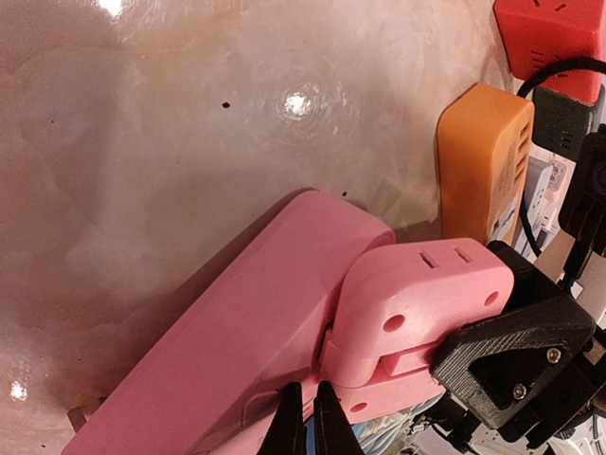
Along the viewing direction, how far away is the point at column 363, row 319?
Close to 76 mm.
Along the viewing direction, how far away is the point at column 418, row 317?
Close to 80 mm.
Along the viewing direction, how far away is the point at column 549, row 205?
Close to 446 mm.
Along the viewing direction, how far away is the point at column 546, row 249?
Close to 147 mm.
